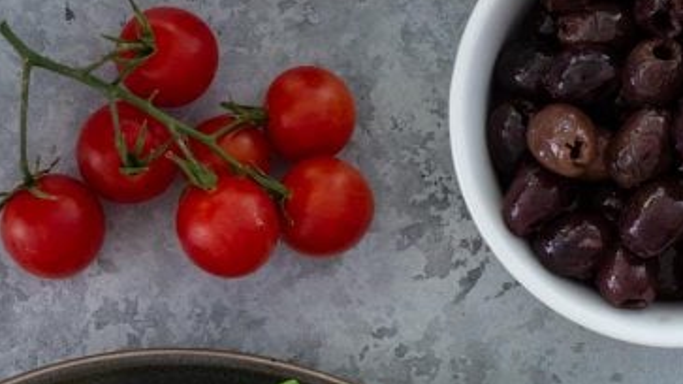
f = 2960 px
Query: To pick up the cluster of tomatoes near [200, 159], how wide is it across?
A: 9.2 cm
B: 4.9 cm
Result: A
